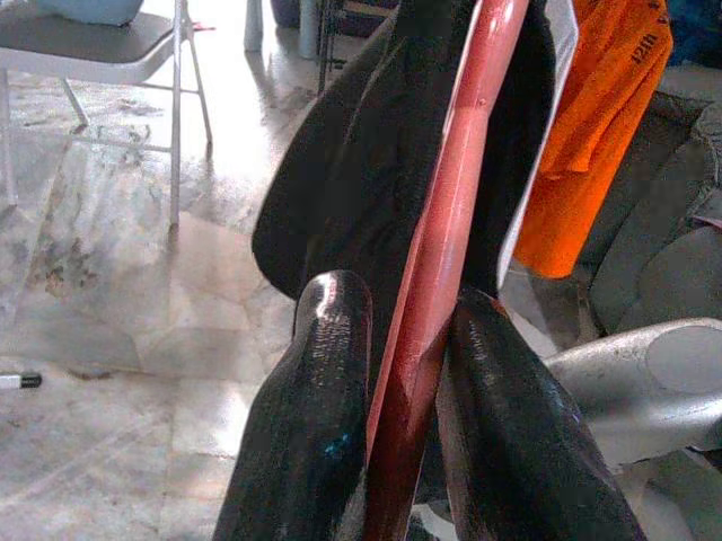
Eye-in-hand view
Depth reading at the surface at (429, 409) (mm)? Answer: The surface at (429, 409) sits about 79 millimetres away.
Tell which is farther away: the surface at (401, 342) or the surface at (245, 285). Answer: The surface at (245, 285) is further away.
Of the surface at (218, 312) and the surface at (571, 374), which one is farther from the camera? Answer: It's the surface at (218, 312).
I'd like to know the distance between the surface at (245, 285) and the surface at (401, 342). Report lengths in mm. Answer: The distance is about 1071 millimetres.
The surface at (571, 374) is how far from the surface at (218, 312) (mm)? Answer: Looks like 852 millimetres.
